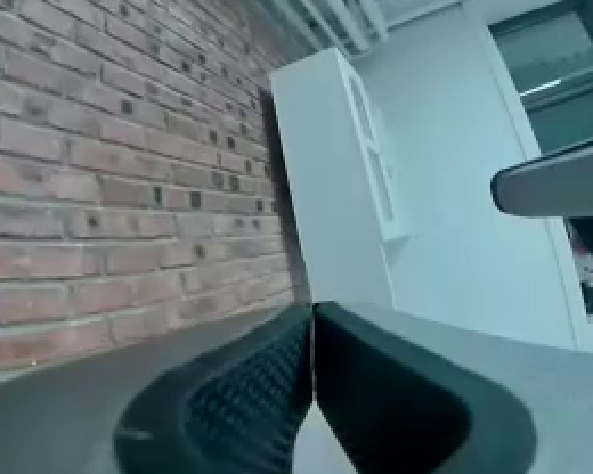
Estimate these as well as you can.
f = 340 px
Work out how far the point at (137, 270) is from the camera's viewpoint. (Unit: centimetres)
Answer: The camera is 61.8cm from the point at (137, 270).
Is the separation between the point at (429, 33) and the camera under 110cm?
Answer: No.
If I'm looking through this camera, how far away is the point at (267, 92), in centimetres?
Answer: It's about 123.2cm away.
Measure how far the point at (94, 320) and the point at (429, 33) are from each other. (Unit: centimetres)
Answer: ~250.5cm
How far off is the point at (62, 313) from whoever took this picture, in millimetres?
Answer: It's roughly 477mm from the lens.
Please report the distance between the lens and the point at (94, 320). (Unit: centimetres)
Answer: It's 52.5cm away.
